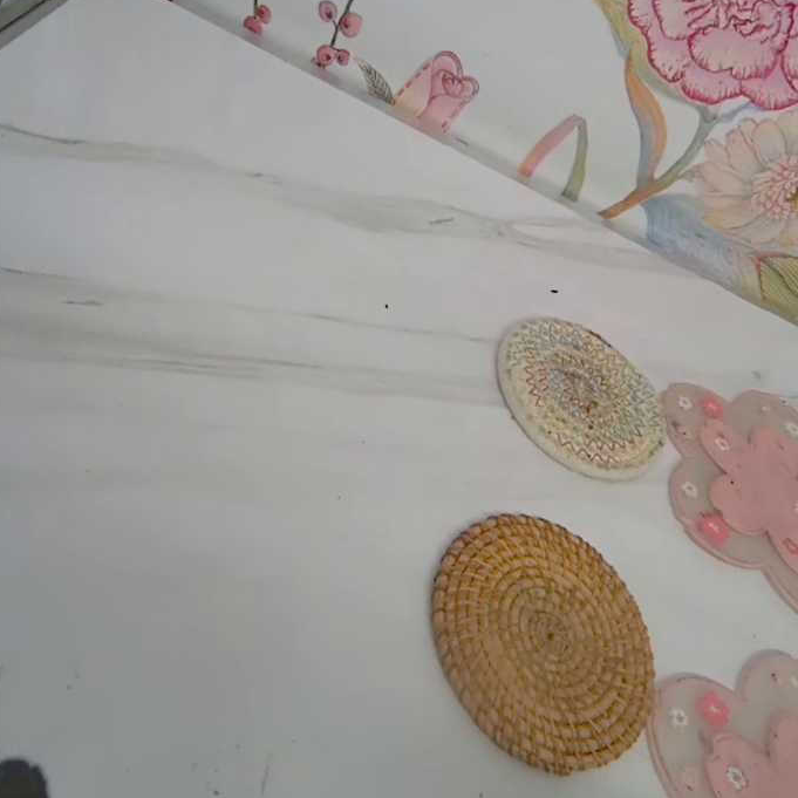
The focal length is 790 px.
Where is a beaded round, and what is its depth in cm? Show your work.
Pixel: (578, 395)
Edge pixels: (503, 338), (654, 459)
Apparent size = √((654 − 503)² + (459 − 338)²) = 193 px
Real size ≈ 10.5 cm
Distance = focal length × real size ÷ apparent size = 790 × 10.5 ÷ 193 = 43.0 cm
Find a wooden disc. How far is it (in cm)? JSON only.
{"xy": [539, 625], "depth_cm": 34.9}
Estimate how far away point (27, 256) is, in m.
0.368
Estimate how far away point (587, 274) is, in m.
0.535
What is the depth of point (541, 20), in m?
0.551
